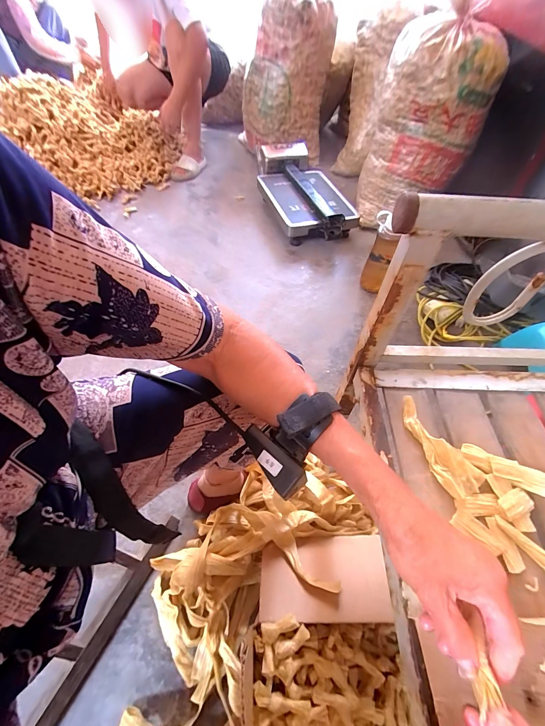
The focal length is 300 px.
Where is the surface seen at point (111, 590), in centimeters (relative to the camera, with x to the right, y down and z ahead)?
(-29.9, 42.8, 55.0)

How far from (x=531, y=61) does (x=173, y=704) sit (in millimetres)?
1896

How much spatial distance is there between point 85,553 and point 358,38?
185.7 centimetres

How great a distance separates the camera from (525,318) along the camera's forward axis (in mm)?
943

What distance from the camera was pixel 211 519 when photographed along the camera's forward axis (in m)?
0.564

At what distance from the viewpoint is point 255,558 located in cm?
56.6

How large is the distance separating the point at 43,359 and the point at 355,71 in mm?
1715

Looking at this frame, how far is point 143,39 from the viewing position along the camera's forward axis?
1193mm

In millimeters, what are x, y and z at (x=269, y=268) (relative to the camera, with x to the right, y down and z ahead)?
(-9, -333, 1110)

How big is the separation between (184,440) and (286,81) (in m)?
1.466

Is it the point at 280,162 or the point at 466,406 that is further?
the point at 280,162

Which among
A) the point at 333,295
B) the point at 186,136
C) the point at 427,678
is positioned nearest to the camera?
the point at 427,678

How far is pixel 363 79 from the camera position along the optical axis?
4.269ft

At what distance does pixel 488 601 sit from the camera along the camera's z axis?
18.1 centimetres

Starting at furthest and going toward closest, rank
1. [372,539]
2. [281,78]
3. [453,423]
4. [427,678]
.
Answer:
[281,78], [372,539], [453,423], [427,678]

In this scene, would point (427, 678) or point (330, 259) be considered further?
point (330, 259)

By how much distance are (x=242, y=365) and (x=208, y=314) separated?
5.4 cm

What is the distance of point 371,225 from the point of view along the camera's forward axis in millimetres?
1260

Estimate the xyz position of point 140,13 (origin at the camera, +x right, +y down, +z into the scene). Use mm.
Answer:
(-437, -1160, 1096)

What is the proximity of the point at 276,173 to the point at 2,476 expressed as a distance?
140.3cm

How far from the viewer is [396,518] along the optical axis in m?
0.209

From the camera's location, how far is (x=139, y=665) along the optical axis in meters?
0.500

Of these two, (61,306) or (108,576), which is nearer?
(61,306)
